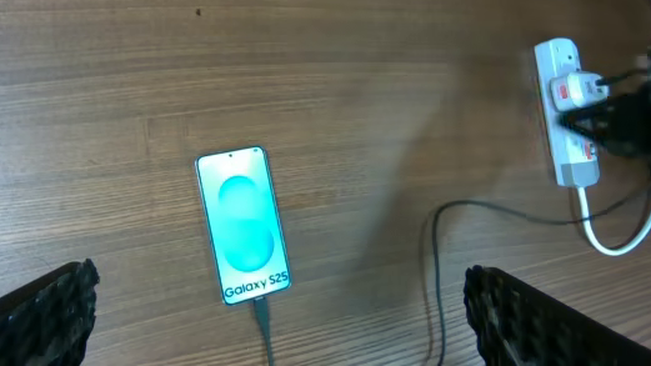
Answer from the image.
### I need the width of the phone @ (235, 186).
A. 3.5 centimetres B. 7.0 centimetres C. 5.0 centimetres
B.

